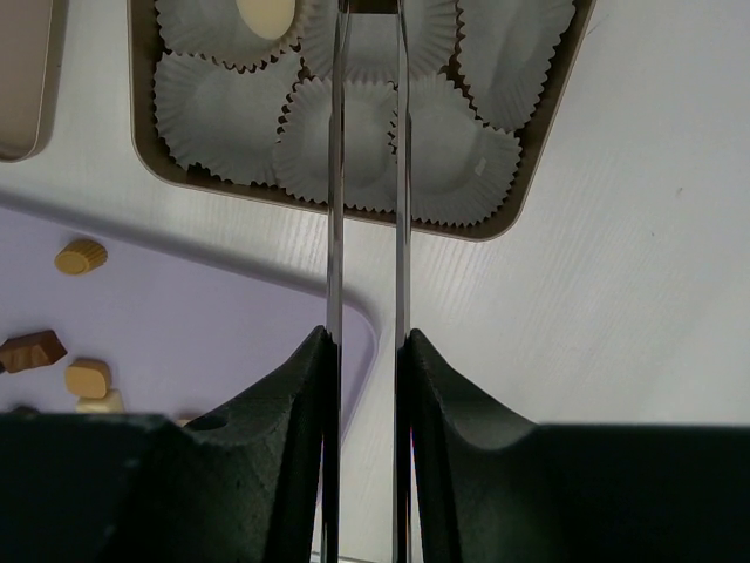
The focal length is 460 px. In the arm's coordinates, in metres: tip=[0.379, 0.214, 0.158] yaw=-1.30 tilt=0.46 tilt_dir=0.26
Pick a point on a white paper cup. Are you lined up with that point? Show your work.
White paper cup: at (217, 114)
Where the gripper would land: (371, 217)
Offset right in the image ≈ -0.083 m
Offset up in the image ≈ 0.059 m
Image right, in the arm's axes = (cos(yaw), sin(yaw)) = (cos(-1.30), sin(-1.30)) = (0.267, -0.964)
Image up, in the arm's axes = (-sin(yaw), cos(yaw)) = (0.964, 0.267)
Move = offset right × image right + offset up × image up = -0.083 × (0.267, -0.964) + 0.059 × (0.964, 0.267) = (0.035, 0.096) m
Target = tip + move = (0.379, 0.214) + (0.035, 0.096) = (0.414, 0.310) m
Distance to move = √(0.035² + 0.096²) = 0.102 m
Lined up (within 0.02 m)? 0.102 ≥ 0.02, so no
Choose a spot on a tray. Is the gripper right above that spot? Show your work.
Tray: at (189, 331)
Where the gripper would land: (371, 217)
Offset right in the image ≈ -0.123 m
Offset up in the image ≈ -0.081 m
Image right, in the arm's axes = (cos(yaw), sin(yaw)) = (cos(-1.30), sin(-1.30)) = (0.267, -0.964)
Image up, in the arm's axes = (-sin(yaw), cos(yaw)) = (0.964, 0.267)
Move = offset right × image right + offset up × image up = -0.123 × (0.267, -0.964) + (-0.081) × (0.964, 0.267) = (-0.111, 0.097) m
Target = tip + move = (0.379, 0.214) + (-0.111, 0.097) = (0.268, 0.311) m
Distance to move = √((-0.111)² + 0.097²) = 0.147 m
Lined up (within 0.02 m)? 0.147 ≥ 0.02, so no
